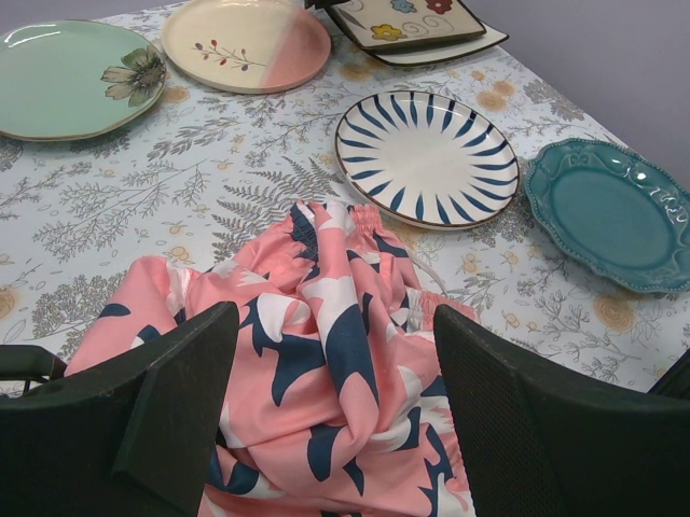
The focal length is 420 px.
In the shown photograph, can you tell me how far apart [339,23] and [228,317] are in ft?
1.759

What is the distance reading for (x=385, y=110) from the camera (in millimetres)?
494

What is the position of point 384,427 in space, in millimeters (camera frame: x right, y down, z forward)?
(26, 89, 229)

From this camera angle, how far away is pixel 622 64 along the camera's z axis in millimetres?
536

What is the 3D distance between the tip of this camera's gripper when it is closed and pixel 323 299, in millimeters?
99

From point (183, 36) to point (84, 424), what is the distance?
1.884ft

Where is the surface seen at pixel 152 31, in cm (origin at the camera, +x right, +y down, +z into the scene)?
(-23.4, -29.4, 53.2)

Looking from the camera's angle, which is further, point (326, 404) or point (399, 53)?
point (399, 53)

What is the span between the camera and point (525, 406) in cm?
7.6

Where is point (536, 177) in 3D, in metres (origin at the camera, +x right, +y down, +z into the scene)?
(0.215, -0.092, 0.452)

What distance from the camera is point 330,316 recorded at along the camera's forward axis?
0.791 feet

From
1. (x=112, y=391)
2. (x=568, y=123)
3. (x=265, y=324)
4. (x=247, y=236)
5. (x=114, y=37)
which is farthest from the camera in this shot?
(x=568, y=123)

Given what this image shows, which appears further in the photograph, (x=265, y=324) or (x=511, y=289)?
(x=511, y=289)

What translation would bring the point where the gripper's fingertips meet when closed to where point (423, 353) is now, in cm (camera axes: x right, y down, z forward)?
(5.2, 3.6, 9.9)

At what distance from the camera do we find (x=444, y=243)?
0.414m

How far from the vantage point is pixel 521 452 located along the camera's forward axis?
77mm

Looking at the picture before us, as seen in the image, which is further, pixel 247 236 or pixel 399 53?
pixel 399 53

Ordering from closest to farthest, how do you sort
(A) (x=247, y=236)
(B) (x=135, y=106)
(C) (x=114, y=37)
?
(A) (x=247, y=236) < (B) (x=135, y=106) < (C) (x=114, y=37)

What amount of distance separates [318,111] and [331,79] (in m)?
0.067

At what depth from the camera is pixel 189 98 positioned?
1.561ft

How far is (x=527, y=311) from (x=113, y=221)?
38.5cm

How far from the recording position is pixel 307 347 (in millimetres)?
234

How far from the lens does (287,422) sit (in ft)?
0.750

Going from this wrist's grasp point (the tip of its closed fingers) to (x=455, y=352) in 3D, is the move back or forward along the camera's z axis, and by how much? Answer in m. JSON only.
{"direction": "back", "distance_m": 0.029}

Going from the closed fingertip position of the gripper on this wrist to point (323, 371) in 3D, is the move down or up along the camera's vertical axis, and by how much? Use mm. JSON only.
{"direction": "down", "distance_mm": 43}

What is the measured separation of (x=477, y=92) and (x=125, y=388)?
0.584 metres

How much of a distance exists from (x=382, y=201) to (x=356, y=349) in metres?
0.220
